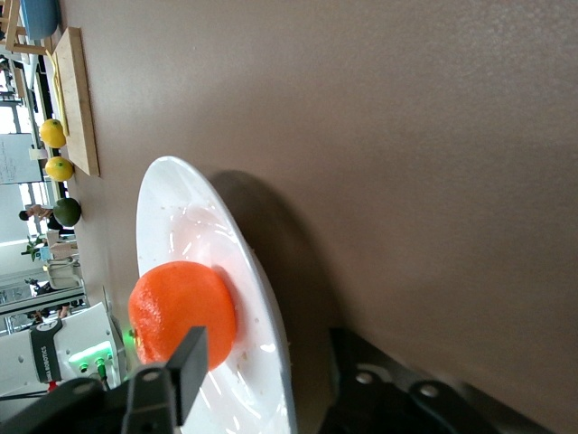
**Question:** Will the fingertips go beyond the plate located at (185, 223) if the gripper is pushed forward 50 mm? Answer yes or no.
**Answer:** No

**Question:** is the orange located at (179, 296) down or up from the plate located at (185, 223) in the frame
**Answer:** Down

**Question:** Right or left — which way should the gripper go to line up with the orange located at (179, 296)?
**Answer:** Left

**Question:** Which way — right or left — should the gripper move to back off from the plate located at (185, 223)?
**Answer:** Right

